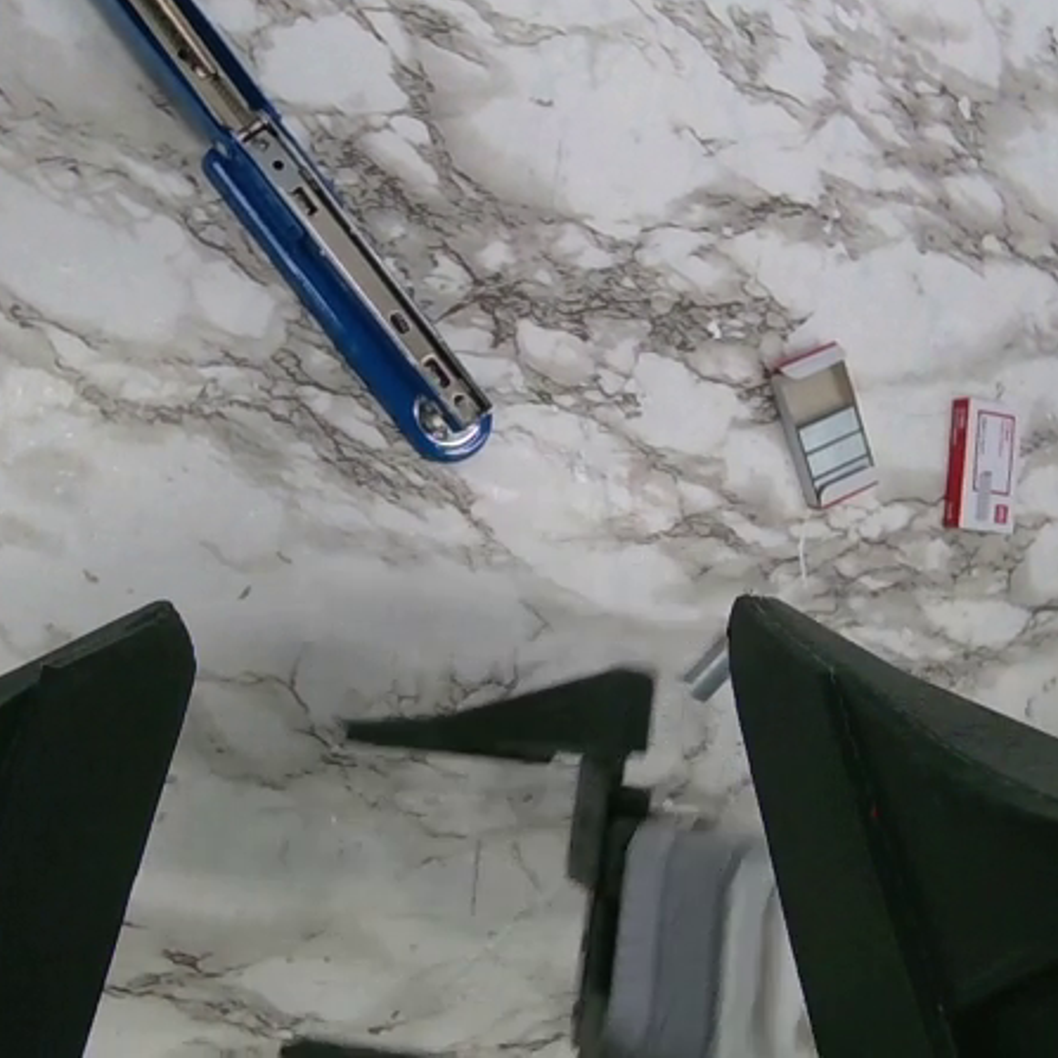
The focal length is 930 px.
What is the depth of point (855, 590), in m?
0.47
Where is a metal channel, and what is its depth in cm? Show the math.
Position in the image: (313, 204)
Edges: (256, 126), (477, 422)
Size in the image = √((477 - 256)² + (422 - 126)²) = 369 px
Real size ≈ 13.5 cm
Distance = focal length · real size / size in the image = 930 · 13.5 / 369 = 34.0 cm
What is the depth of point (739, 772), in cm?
44.1
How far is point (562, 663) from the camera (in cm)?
40.7
